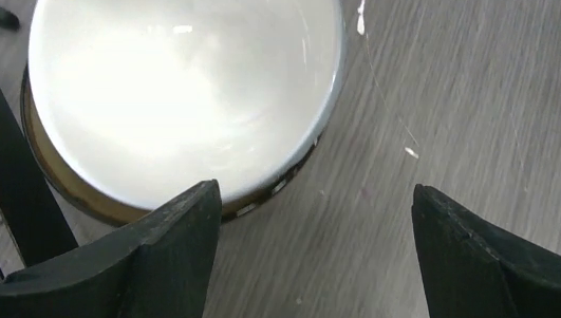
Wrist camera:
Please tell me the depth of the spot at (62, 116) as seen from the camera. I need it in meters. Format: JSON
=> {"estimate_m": 0.178}
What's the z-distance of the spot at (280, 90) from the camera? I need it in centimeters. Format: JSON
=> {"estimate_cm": 18.3}
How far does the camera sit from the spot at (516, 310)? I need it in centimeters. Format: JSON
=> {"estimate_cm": 7.0}
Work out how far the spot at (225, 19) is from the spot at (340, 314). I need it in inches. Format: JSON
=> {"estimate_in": 5.9}
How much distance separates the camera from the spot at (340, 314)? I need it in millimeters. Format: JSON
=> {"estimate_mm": 228}
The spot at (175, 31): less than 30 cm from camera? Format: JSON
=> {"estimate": true}
